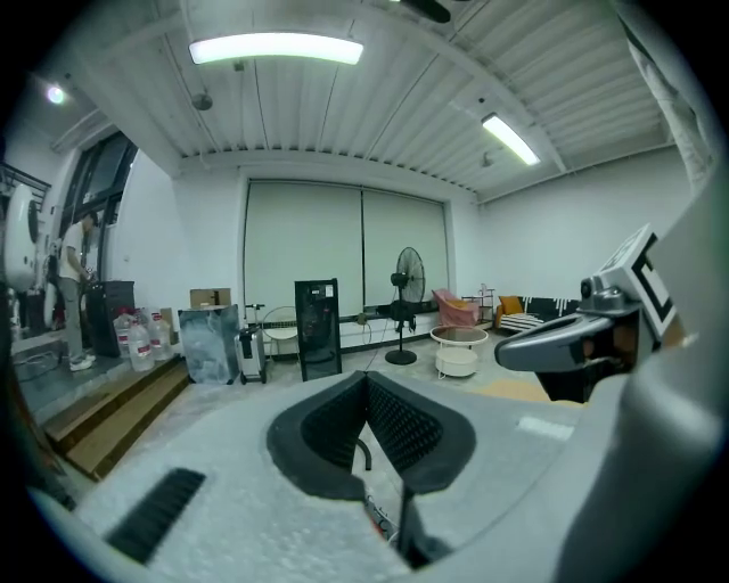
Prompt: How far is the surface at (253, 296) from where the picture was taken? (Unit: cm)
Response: ~218.1 cm

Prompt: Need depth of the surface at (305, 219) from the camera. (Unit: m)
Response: ~2.418 m

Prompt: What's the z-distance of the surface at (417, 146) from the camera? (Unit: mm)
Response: ~2023 mm

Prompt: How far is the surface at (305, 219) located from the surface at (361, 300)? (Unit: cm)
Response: ~152.9 cm

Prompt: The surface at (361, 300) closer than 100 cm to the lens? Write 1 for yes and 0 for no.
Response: 0

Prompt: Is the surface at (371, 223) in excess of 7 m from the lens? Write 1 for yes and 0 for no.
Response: 0

